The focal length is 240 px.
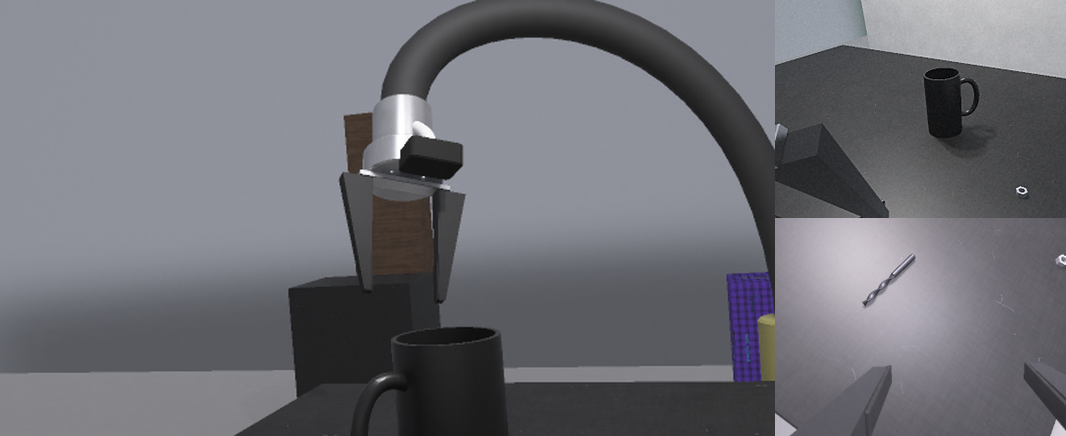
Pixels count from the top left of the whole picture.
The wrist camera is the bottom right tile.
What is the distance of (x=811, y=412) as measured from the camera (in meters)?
0.200

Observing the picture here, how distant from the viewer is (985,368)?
232 mm

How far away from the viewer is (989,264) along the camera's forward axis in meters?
0.263

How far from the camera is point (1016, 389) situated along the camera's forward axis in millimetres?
233

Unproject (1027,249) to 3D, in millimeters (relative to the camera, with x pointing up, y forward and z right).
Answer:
(97, 278, 134)

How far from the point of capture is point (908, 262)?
240 mm

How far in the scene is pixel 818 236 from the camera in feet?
0.772

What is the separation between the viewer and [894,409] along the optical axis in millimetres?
210

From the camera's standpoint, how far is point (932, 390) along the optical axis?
0.719 ft
